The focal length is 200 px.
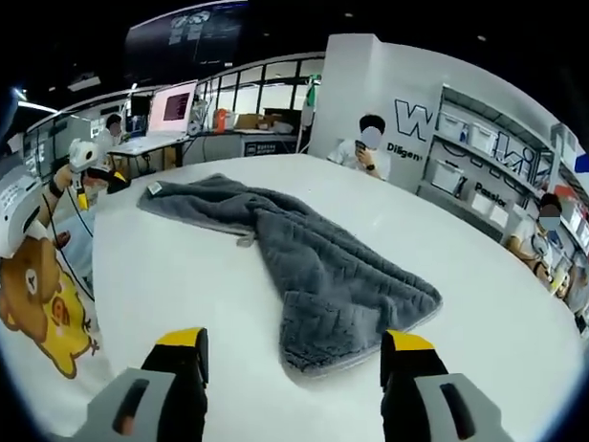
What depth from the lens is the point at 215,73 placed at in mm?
4264

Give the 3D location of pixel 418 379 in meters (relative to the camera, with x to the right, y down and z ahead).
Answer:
(0.047, 0.058, 0.047)

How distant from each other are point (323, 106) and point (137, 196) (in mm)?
2720

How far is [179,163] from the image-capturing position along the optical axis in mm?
859

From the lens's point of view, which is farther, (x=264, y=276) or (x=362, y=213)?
(x=362, y=213)

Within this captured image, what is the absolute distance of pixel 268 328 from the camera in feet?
0.718

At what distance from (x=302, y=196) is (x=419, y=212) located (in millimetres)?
476

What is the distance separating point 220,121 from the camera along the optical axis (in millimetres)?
2128

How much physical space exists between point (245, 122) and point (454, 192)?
2.908 meters

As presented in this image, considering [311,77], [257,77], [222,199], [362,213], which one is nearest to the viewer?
[222,199]

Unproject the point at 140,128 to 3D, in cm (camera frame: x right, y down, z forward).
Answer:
(-246.3, -154.4, 229.1)

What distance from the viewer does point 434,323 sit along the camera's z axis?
0.783 ft

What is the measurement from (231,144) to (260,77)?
298.1 centimetres

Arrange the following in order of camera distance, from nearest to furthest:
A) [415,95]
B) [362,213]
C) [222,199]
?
[222,199], [362,213], [415,95]

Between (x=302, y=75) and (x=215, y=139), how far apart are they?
8.338 ft

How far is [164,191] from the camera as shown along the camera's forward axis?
1.429 feet

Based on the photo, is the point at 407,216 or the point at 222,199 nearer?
the point at 222,199

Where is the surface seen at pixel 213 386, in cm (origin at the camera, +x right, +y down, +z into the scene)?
(-8.3, 16.5, 14.0)

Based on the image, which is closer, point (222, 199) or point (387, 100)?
point (222, 199)

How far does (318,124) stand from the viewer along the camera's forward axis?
2.655 m

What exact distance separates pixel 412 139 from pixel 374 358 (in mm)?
2720

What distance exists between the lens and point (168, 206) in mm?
400

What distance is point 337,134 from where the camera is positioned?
2.549 metres
